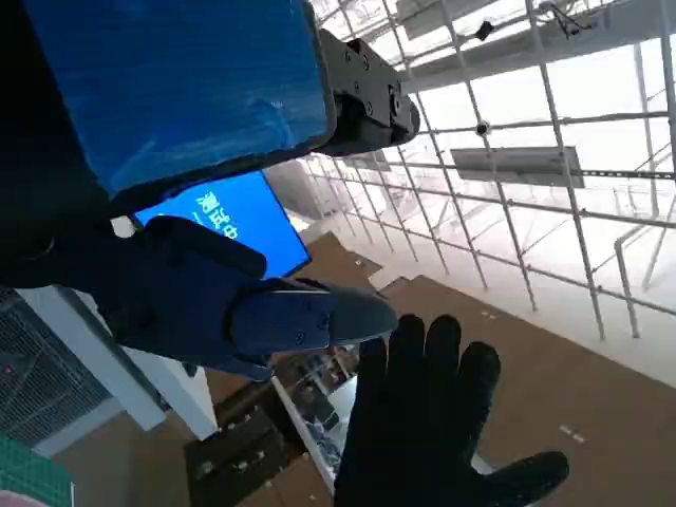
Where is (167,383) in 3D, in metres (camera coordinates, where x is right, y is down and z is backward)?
(-0.408, 0.308, -0.994)

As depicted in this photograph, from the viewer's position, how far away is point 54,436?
111.0 centimetres

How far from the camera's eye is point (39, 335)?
44.64 inches

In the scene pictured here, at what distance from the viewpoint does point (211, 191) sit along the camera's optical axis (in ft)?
3.596

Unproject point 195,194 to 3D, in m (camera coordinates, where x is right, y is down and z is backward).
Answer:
(-0.366, -0.160, -1.076)

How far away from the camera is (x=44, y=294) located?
35.43 inches

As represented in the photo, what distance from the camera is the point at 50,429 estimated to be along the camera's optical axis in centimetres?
110.8

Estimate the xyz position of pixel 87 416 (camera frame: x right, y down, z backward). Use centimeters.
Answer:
(-69.0, 44.4, -113.3)

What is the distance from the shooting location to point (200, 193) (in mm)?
1082

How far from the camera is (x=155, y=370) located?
3.227 ft

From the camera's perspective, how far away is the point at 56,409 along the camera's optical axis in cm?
111.8

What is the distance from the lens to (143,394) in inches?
39.53
